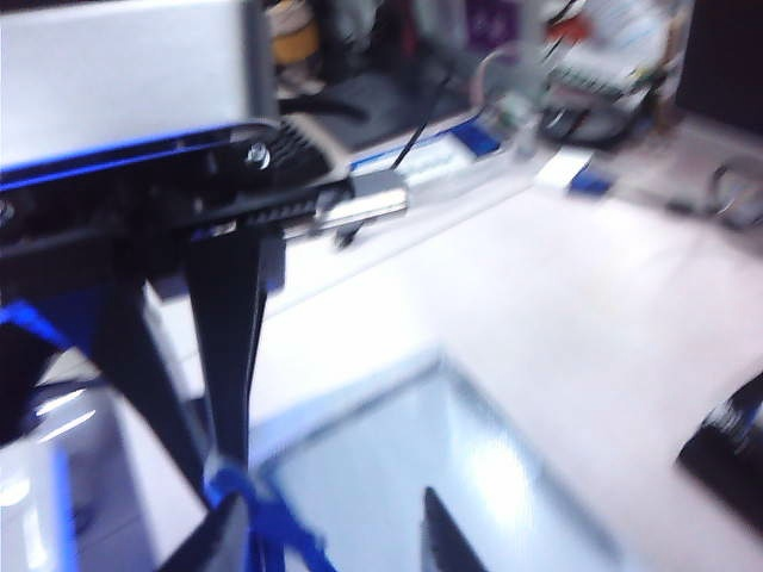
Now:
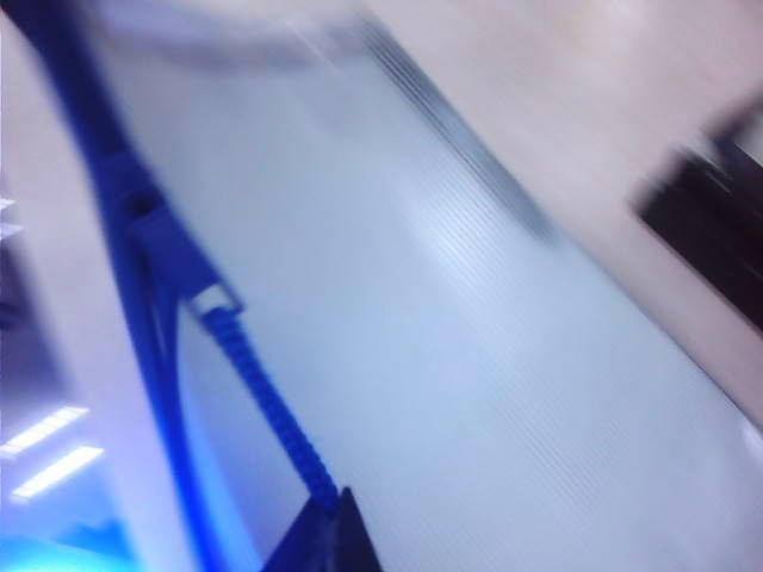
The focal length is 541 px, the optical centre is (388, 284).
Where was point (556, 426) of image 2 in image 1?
out of view
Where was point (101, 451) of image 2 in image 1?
out of view
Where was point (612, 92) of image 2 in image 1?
[649, 360]
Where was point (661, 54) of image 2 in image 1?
[689, 326]
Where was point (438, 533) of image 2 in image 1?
out of view
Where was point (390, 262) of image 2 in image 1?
[462, 517]
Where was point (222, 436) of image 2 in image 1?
out of view
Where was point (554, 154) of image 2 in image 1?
[604, 416]
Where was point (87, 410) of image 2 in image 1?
out of view
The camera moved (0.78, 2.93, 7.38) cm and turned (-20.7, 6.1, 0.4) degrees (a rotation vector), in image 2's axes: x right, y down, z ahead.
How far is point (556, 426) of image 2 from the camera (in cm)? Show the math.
Match in image 1: out of view, so can't triangulate
Depth ~ 27.1 cm
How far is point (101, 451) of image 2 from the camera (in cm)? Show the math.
Match in image 1: out of view, so can't triangulate
Depth ~ 28.5 cm
